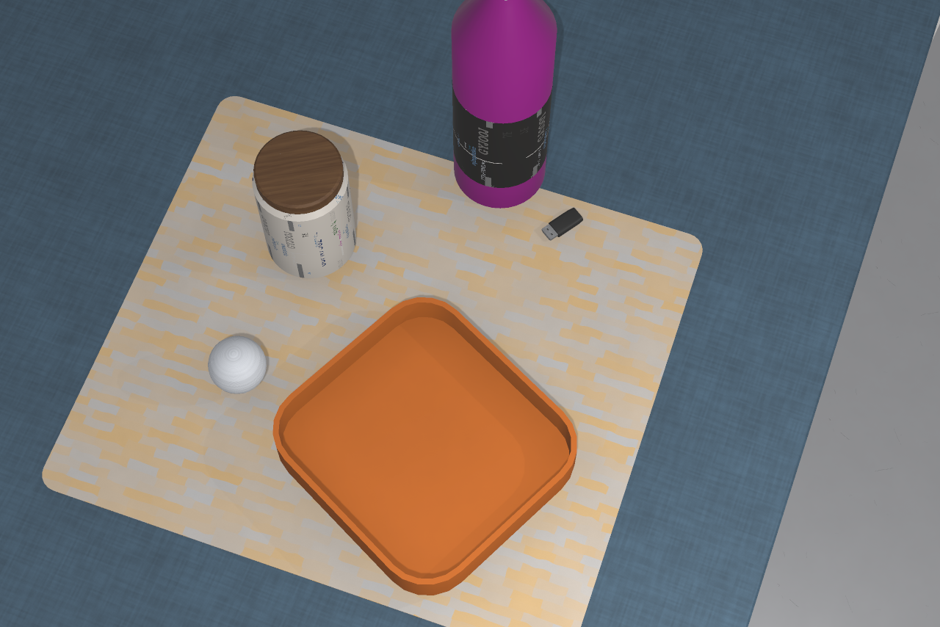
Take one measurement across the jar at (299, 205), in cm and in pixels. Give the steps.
Actual span: about 8.2 cm
Edges: (259, 215), (350, 193)
Apparent span = sqrt((350 - 259)^2 + (215 - 193)^2) = 94 px
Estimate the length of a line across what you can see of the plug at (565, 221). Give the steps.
Actual span: about 3.8 cm
Edges: (545, 235), (578, 213)
Apparent span = sqrt((578 - 545)^2 + (235 - 213)^2) = 40 px
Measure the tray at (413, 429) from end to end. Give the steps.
Actual span: about 22.4 cm
Edges: (340, 352), (512, 533)
Apparent span = sqrt((512 - 340)^2 + (533 - 352)^2) = 250 px
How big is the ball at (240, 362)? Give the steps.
Actual span: about 5.1 cm
Edges: (211, 377), (263, 351)
Apparent span = sqrt((263 - 211)^2 + (377 - 351)^2) = 58 px
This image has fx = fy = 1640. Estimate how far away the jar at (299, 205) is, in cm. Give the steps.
Distance from the camera = focal length * actual span / apparent span = 1640 * 8.2 / 94 = 143.1 cm
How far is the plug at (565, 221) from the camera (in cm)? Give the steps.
Distance from the camera = focal length * actual span / apparent span = 1640 * 3.8 / 40 = 155.8 cm
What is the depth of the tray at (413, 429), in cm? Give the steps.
Distance from the camera = focal length * actual span / apparent span = 1640 * 22.4 / 250 = 146.9 cm
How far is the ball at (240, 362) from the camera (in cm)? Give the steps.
Distance from the camera = focal length * actual span / apparent span = 1640 * 5.1 / 58 = 144.2 cm
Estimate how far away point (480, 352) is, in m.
1.49
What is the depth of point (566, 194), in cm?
156.5
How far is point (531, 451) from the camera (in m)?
1.45
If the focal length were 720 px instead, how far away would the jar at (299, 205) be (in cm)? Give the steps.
Distance from the camera = focal length * actual span / apparent span = 720 * 8.2 / 94 = 62.8 cm
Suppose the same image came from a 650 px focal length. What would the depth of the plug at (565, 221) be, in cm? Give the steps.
Distance from the camera = focal length * actual span / apparent span = 650 * 3.8 / 40 = 61.8 cm
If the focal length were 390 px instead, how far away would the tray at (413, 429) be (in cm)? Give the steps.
Distance from the camera = focal length * actual span / apparent span = 390 * 22.4 / 250 = 34.9 cm
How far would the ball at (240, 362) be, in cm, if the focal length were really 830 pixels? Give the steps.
Distance from the camera = focal length * actual span / apparent span = 830 * 5.1 / 58 = 73.0 cm
